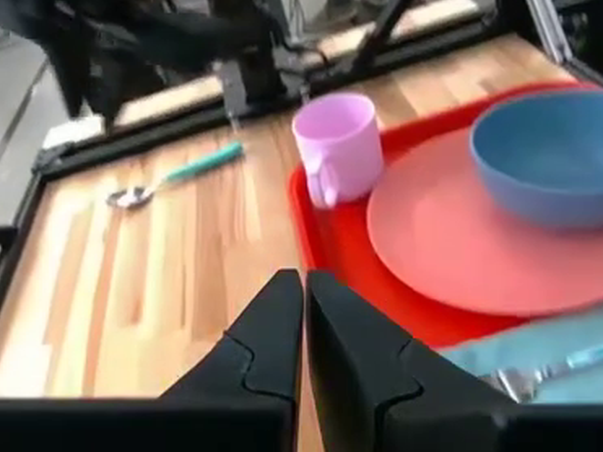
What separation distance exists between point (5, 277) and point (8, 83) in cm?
386.7

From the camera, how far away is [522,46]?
0.73 meters

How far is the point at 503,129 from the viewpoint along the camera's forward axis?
0.50 metres

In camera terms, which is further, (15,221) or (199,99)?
(199,99)

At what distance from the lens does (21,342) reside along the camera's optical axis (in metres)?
0.55

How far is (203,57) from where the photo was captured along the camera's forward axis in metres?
0.32

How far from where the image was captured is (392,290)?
476mm

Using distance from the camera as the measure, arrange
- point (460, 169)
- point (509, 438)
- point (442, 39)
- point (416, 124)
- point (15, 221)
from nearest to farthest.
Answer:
point (509, 438), point (460, 169), point (416, 124), point (15, 221), point (442, 39)

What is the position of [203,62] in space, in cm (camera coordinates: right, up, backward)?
(-6.1, 10.3, -32.3)

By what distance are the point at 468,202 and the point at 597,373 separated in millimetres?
196

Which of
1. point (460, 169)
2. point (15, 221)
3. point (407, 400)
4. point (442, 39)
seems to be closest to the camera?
point (407, 400)

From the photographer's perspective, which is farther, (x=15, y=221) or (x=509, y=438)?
(x=15, y=221)

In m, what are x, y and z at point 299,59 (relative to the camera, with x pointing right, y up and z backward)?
(-0.004, 0.260, -0.814)

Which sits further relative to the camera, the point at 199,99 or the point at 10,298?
the point at 199,99

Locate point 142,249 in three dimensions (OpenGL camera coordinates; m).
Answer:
(-0.190, -0.028, -0.613)

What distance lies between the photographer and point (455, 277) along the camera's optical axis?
460 millimetres

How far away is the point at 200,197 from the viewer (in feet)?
2.17

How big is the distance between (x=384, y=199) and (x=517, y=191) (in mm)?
141

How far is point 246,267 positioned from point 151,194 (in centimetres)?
22.2

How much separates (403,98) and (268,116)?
0.633 feet

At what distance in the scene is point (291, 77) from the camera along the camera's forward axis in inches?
30.76

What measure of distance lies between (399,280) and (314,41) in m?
0.54

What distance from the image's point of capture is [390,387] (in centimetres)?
6.3
